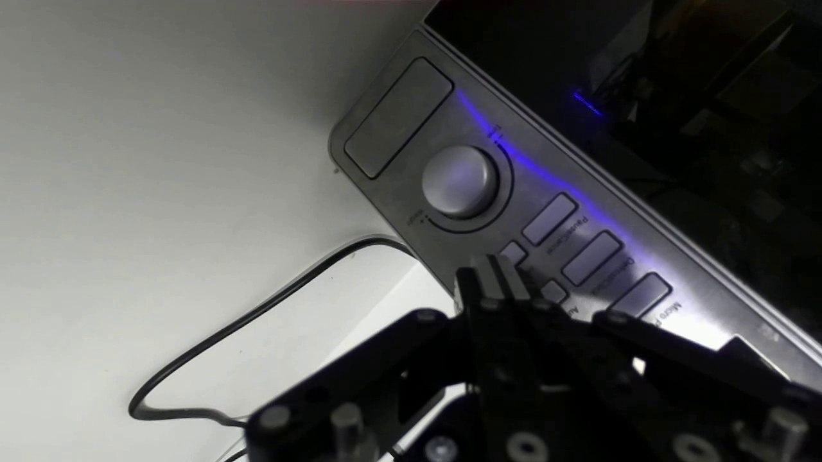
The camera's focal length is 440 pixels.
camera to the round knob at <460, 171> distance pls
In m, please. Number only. 0.186
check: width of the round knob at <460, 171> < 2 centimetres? no
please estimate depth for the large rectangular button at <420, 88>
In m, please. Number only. 0.207
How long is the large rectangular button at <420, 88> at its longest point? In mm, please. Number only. 59
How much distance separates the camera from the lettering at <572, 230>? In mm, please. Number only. 172
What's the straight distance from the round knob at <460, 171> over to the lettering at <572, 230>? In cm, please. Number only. 5.1
